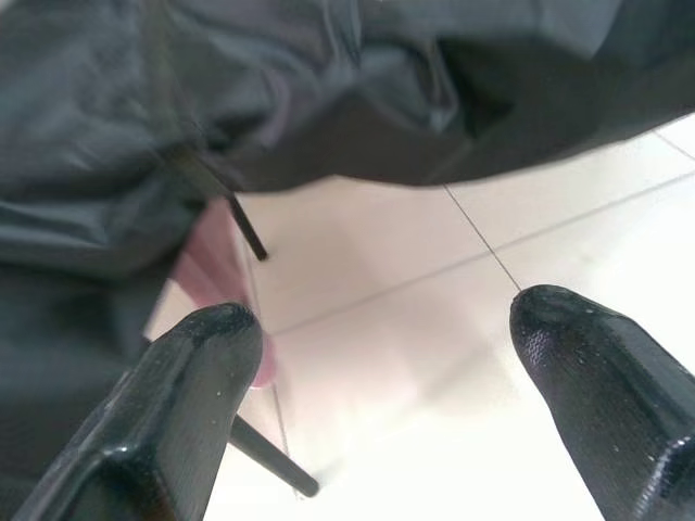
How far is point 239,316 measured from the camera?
0.091m

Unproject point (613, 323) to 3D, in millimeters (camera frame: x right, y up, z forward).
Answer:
(45, -11, 76)

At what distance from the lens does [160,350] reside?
73 mm

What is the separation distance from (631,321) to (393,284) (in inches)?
34.44

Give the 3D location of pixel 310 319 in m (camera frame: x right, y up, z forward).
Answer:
(-0.089, -0.130, 0.947)

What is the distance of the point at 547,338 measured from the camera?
8.8cm

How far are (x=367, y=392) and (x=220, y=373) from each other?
0.781 m

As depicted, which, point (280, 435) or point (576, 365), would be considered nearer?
point (576, 365)

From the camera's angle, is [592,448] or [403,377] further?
[403,377]

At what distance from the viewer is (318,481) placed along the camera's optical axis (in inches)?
29.70

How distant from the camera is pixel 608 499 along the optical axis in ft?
0.227

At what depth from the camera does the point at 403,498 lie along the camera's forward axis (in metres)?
0.713

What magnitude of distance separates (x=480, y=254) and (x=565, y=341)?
901 millimetres

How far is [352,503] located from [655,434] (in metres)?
0.765

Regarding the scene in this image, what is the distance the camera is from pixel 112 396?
0.218ft

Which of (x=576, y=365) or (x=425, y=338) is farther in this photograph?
(x=425, y=338)

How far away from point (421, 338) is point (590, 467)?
80.5 cm

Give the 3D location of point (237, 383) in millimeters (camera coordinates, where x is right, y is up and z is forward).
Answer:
(-23, -25, 90)

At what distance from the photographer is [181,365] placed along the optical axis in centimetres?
6.9

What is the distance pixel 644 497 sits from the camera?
0.202 feet
